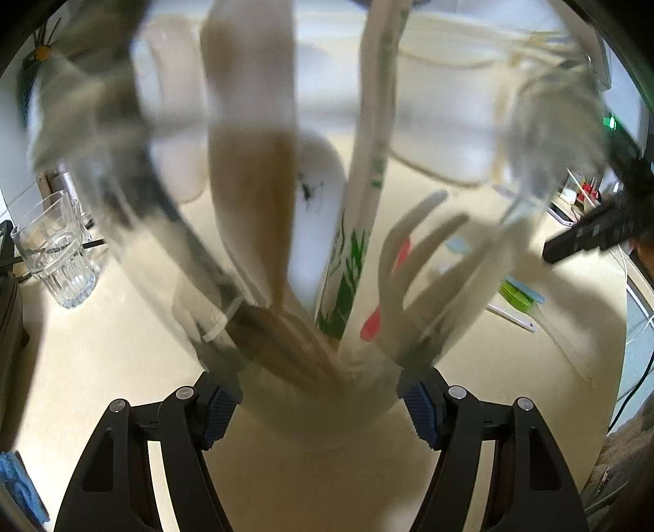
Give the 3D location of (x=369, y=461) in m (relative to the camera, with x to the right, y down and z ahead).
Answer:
(0.029, 0.107, 0.114)

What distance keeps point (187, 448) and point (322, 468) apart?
79 mm

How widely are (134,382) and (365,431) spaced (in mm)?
165

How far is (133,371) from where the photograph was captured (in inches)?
5.60

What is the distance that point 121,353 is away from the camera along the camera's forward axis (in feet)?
0.50

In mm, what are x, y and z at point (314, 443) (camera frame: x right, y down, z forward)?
(-4, 131, 165)

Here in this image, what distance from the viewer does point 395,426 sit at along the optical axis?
129mm

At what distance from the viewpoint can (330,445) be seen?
123mm

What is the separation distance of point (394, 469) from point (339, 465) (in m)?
0.03

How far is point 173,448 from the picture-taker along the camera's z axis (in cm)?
6.6

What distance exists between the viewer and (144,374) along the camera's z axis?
14.3cm

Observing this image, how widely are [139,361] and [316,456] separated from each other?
0.15 m

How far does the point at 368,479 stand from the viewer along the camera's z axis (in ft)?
0.35

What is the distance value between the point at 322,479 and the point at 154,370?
138 mm

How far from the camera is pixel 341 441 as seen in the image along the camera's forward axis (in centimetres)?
12.5

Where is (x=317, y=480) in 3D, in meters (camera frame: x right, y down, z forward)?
(-0.001, 0.113, 0.105)

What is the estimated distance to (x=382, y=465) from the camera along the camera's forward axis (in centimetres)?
11.1
